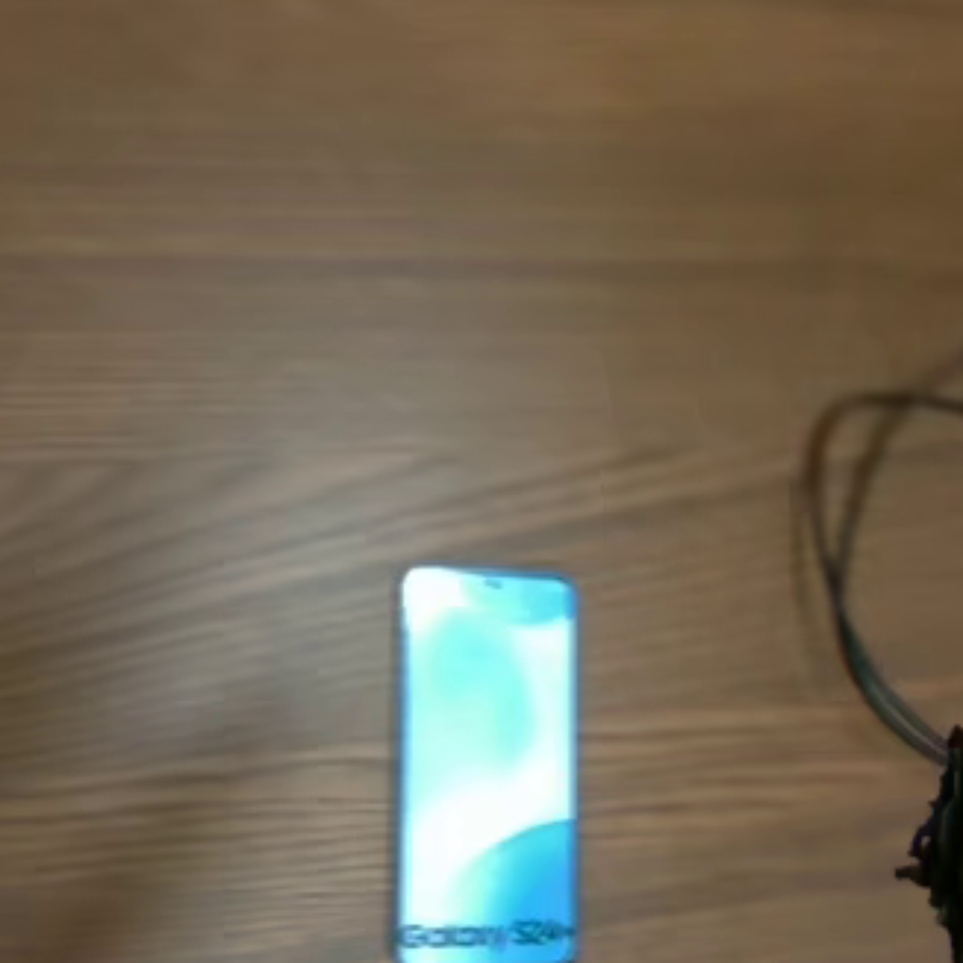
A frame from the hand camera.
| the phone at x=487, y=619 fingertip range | 31.1 centimeters |
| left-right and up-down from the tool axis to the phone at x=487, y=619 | right 3.1 centimeters and down 15.9 centimeters |
